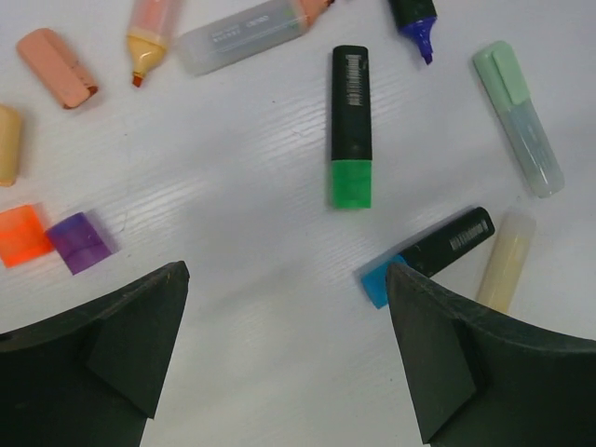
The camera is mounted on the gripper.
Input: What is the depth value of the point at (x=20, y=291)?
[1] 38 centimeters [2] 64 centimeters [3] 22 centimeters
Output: 3
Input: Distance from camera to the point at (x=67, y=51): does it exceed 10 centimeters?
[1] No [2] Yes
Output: 2
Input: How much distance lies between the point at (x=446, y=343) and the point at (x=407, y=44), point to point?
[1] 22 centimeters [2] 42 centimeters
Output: 1
